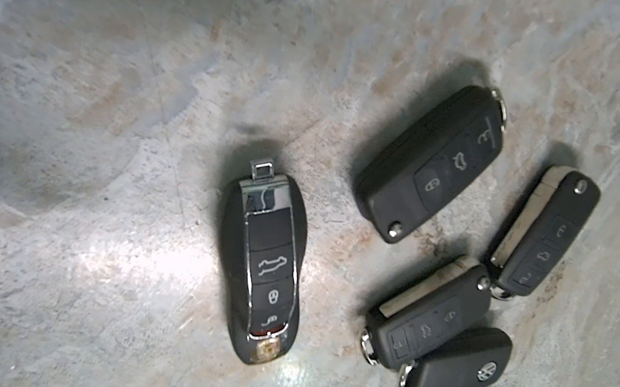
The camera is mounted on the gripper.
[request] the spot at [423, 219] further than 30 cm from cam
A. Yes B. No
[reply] B.
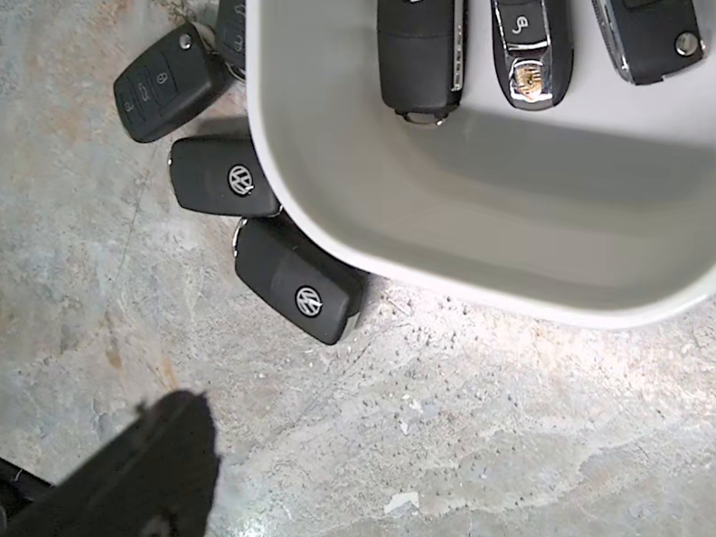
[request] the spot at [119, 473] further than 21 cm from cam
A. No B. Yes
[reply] A.
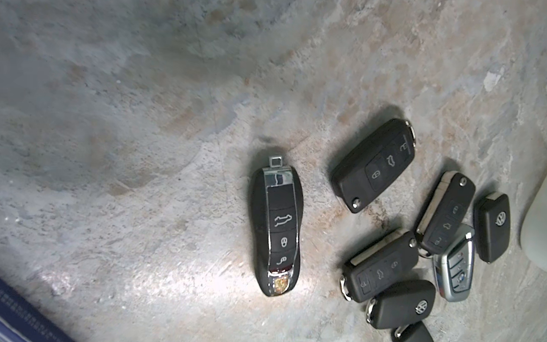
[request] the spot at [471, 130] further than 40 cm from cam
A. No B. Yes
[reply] A.
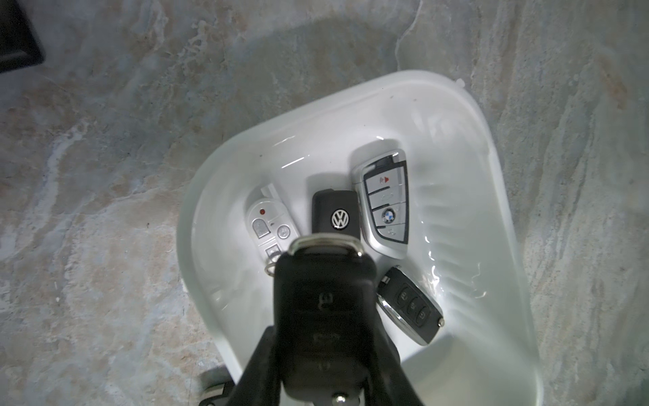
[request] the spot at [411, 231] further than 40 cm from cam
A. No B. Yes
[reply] A.
